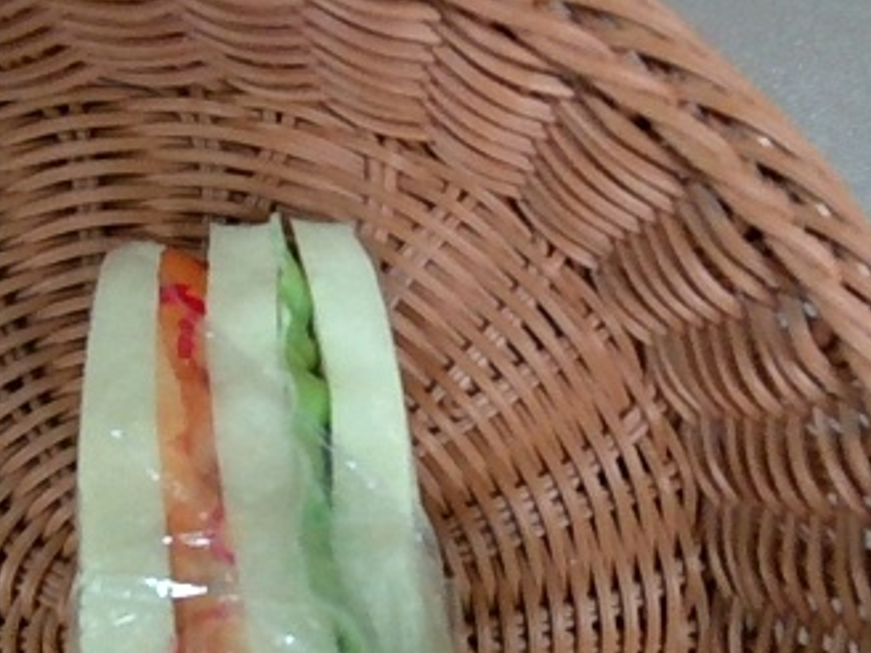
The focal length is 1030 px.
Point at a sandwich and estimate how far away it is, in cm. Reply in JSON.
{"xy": [266, 587], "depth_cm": 15.4}
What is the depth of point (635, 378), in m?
0.202
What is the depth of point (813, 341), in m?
0.170
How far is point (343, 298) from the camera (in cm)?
17.7
